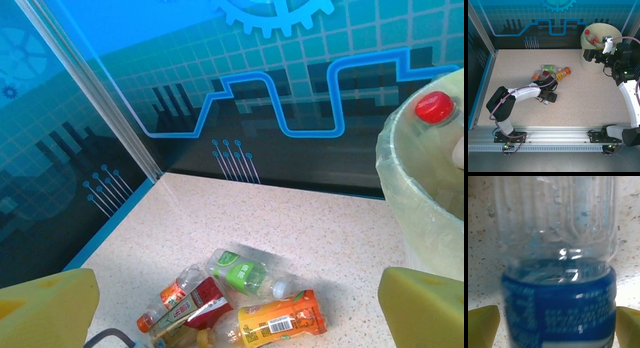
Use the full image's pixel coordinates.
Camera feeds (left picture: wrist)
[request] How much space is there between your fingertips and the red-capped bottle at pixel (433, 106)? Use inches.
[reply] 11.5
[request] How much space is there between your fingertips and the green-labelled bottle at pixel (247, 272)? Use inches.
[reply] 16.7
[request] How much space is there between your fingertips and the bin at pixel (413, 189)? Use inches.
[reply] 7.5
